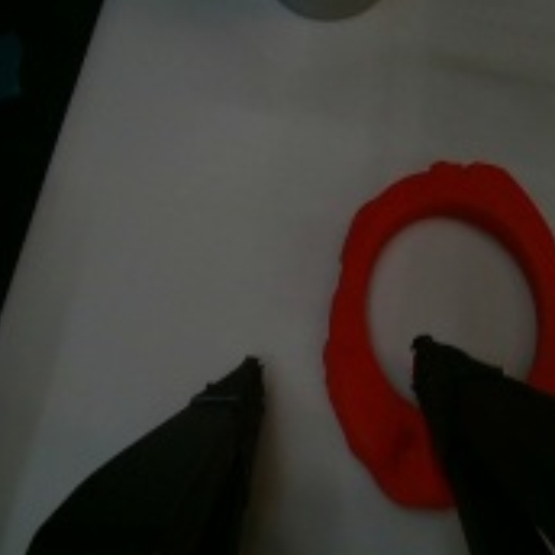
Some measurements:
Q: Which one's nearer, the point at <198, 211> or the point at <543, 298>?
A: point at <543, 298>
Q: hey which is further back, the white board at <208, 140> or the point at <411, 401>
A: white board at <208, 140>
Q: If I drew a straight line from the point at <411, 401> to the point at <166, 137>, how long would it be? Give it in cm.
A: 9.7
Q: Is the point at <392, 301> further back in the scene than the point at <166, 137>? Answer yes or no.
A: no
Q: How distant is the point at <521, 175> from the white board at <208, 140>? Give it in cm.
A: 9.9
